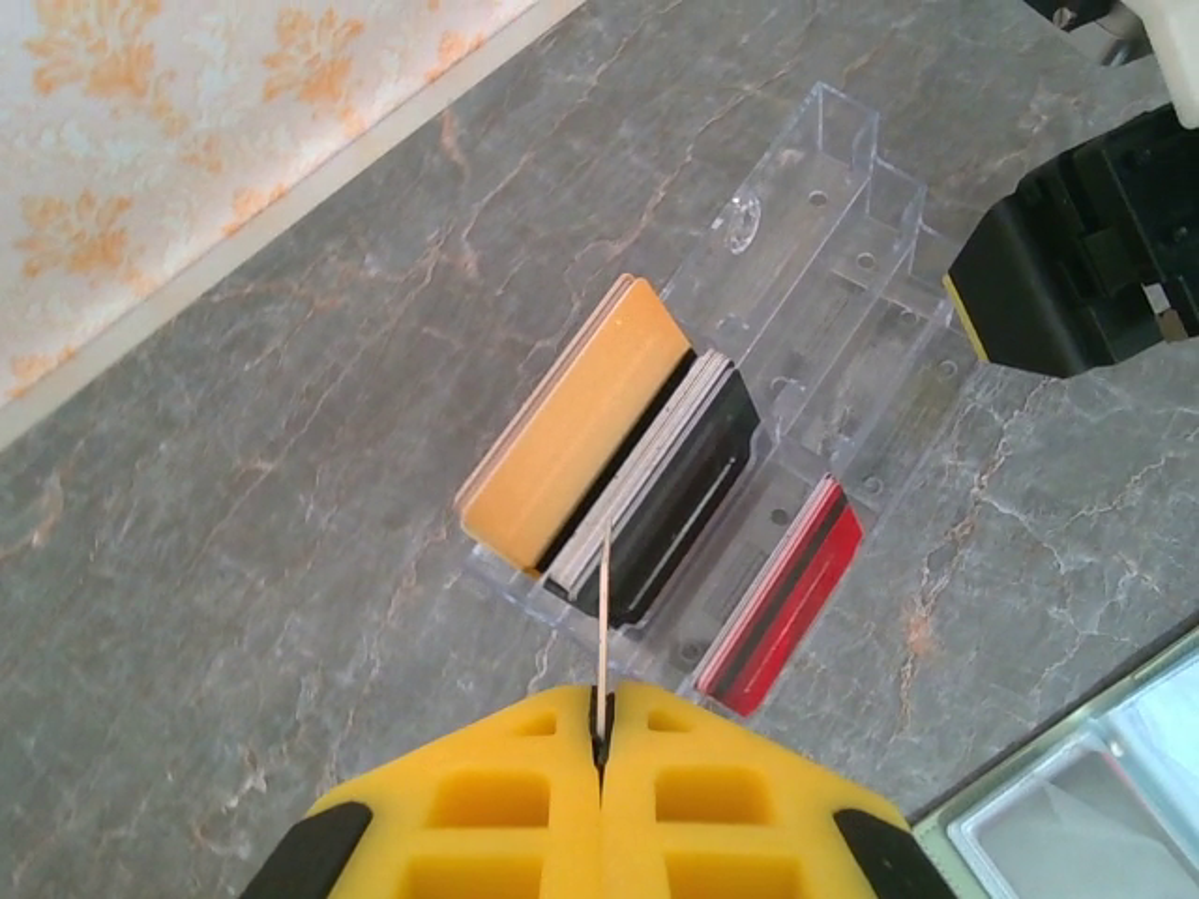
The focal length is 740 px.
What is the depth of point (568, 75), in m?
0.385
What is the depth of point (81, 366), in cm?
37.6
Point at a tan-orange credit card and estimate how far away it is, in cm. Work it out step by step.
Pixel: (534, 476)
Endpoints: (487, 544), (660, 302)
Apparent size = √((660 - 487)² + (544 - 302)²) = 297 px
Actual size ≈ 8.7 cm
Distance from the camera = focal length · actual size / apparent size = 740 · 8.7 / 297 = 21.7 cm
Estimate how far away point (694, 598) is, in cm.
29.8
